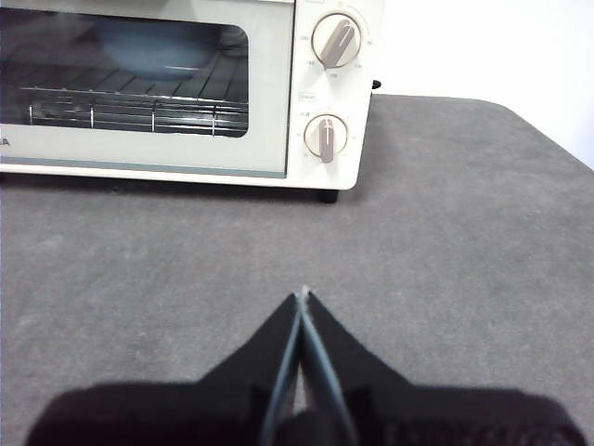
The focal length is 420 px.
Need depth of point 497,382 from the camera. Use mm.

Approx. 258 millimeters.

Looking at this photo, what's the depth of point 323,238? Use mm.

Approx. 364 millimeters.

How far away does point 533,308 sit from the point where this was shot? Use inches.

Approx. 12.5 inches.

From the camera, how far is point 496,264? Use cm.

Approx. 35.7 centimeters.

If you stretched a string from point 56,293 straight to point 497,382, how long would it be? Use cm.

Approx. 29.0 centimeters.

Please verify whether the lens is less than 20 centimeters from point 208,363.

No.

